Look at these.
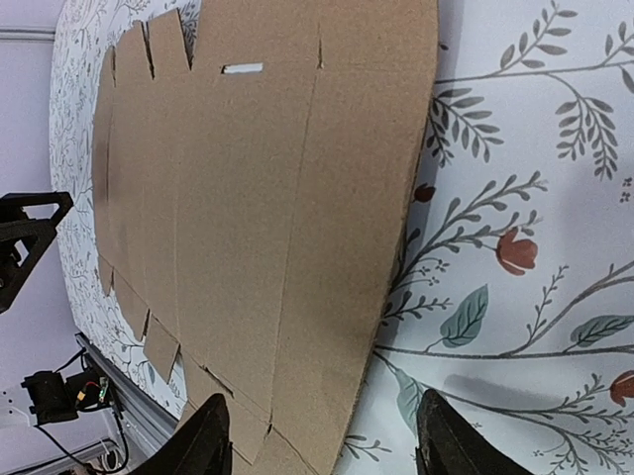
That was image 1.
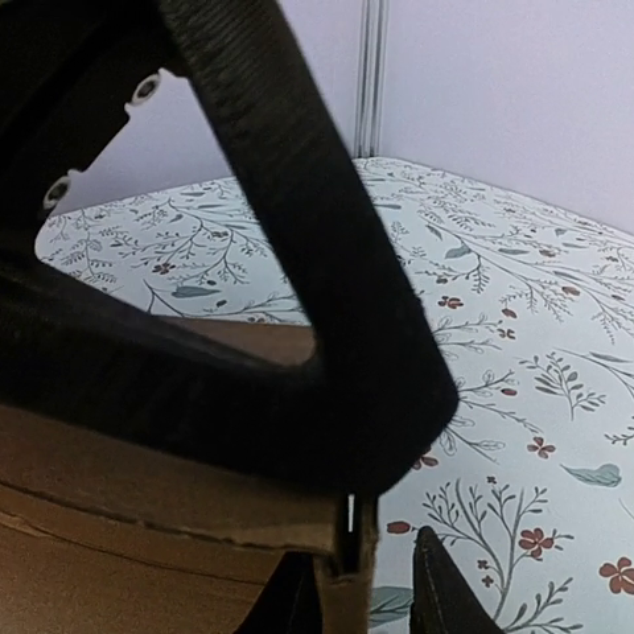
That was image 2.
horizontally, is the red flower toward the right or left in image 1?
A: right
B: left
A
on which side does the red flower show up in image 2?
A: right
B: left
A
